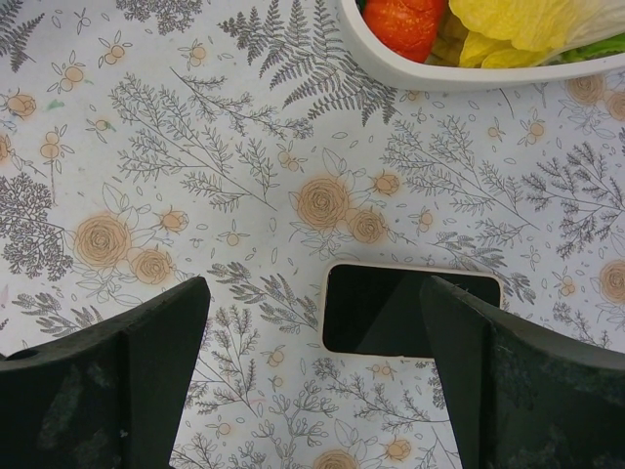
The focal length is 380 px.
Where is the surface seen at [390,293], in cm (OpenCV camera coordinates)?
(5.9, 4.4, 30.4)

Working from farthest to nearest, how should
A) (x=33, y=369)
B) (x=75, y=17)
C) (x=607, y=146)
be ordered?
(x=607, y=146) > (x=75, y=17) > (x=33, y=369)

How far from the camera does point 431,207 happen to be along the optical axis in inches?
12.68

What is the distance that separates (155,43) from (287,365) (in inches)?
10.77

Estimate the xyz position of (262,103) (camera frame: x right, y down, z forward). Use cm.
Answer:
(-4.3, -10.8, 30.5)

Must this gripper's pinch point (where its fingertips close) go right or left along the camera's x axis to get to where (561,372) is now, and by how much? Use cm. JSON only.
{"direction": "right", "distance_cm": 4.4}

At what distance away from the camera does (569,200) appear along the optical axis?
33.9 centimetres

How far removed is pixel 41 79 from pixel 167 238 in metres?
0.15

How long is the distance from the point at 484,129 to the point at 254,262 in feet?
0.74

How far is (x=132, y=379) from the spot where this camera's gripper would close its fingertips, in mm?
74

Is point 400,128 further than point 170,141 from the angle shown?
Yes

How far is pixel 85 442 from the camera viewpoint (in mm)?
73

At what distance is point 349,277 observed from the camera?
300 mm

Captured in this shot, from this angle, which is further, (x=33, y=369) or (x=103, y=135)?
(x=103, y=135)

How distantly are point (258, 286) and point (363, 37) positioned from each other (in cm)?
19.1

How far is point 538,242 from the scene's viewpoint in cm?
33.4

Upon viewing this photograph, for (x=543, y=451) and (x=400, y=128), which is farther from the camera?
(x=400, y=128)

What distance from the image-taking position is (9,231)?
28.0 cm

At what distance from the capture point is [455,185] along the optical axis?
1.067 ft

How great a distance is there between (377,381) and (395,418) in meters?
0.04

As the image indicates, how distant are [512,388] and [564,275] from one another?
312 mm

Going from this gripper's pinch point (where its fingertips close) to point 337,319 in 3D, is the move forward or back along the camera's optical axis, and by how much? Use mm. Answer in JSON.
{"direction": "forward", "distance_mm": 149}

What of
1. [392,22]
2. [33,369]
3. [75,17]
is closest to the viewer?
[33,369]

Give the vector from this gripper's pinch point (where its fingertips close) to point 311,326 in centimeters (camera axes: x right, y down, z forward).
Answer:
(-0.2, 5.1, 15.9)

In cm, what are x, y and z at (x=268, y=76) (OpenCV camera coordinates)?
(-3.9, -13.0, 30.6)

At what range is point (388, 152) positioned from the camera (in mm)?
318

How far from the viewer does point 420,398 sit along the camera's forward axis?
1.045 feet
